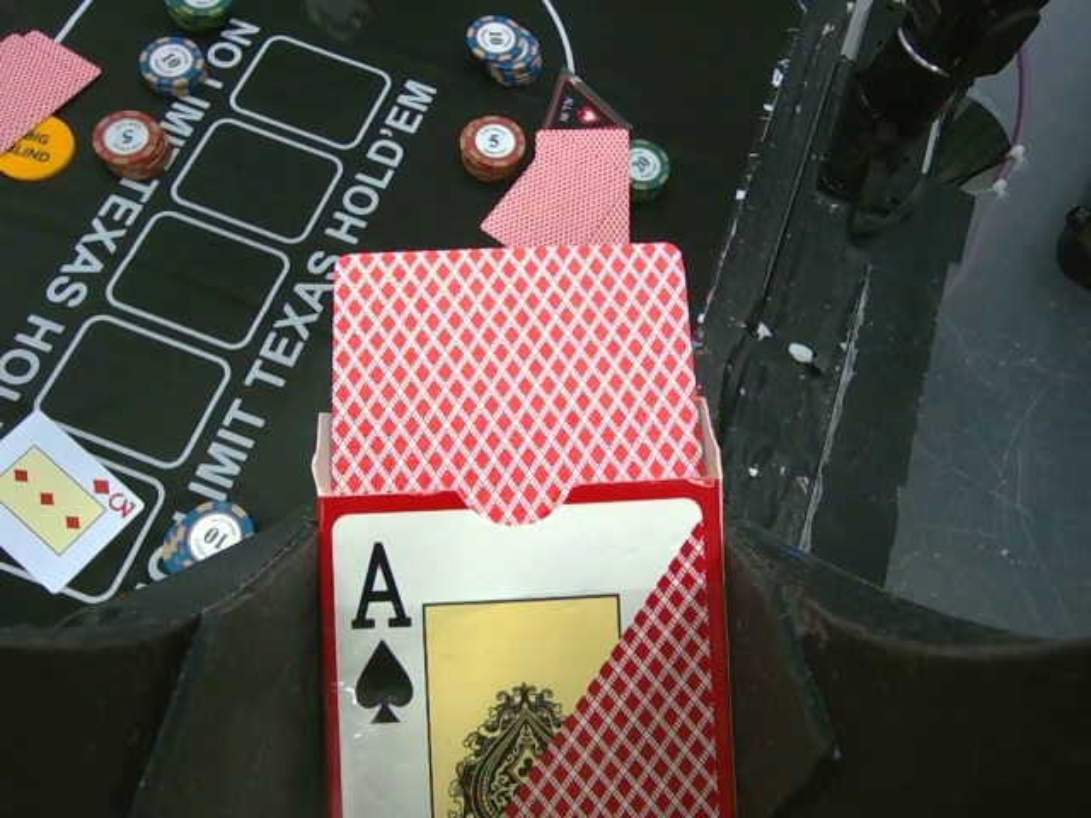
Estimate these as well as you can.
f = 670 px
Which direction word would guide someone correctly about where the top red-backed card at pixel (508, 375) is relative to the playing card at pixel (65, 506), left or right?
Right.
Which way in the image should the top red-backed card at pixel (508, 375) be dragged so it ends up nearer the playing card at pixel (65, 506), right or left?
Left.
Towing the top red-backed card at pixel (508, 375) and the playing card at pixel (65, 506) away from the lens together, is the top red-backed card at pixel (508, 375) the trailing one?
Yes.
